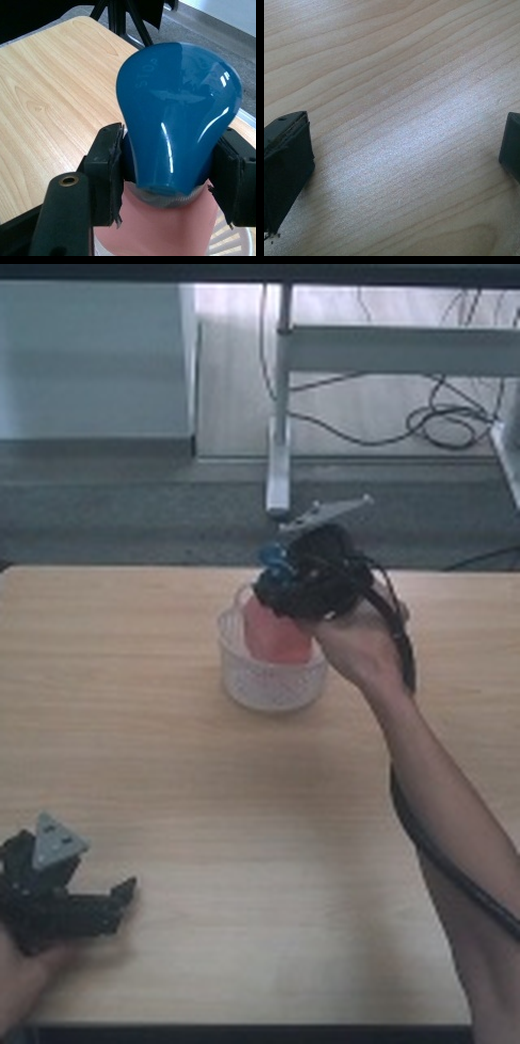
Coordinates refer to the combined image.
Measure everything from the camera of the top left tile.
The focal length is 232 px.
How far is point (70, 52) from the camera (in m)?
0.402
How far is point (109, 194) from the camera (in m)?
0.075
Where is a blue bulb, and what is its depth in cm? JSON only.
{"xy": [178, 121], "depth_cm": 7.2}
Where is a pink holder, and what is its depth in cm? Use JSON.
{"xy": [159, 226], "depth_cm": 8.7}
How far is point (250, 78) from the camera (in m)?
1.296
